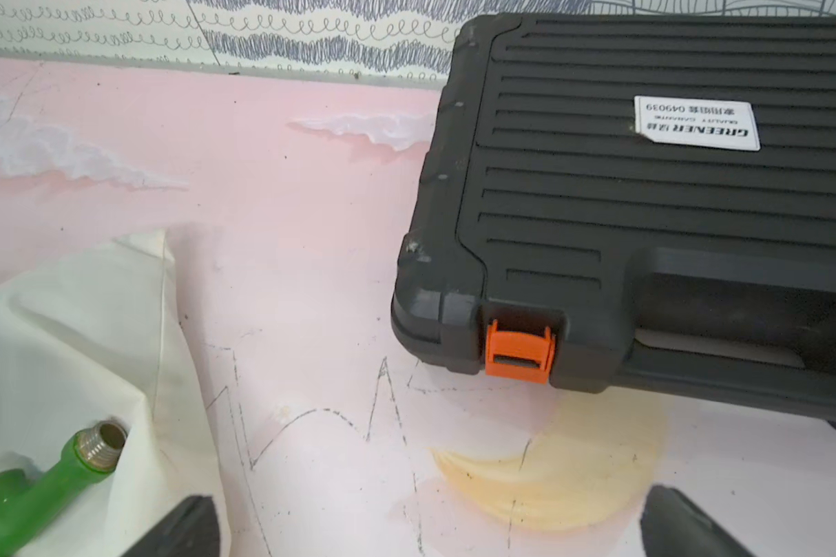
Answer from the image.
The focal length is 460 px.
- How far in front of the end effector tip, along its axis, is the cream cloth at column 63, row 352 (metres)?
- Approximately 0.143 m.
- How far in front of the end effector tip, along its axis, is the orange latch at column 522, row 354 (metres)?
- Approximately 0.136 m.
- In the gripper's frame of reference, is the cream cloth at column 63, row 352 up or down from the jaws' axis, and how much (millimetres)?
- 72 mm down.
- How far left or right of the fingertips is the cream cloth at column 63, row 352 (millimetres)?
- 204 mm left.
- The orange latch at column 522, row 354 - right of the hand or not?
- Yes.
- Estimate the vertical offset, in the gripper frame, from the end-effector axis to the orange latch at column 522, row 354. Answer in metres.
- 0.067 m down.
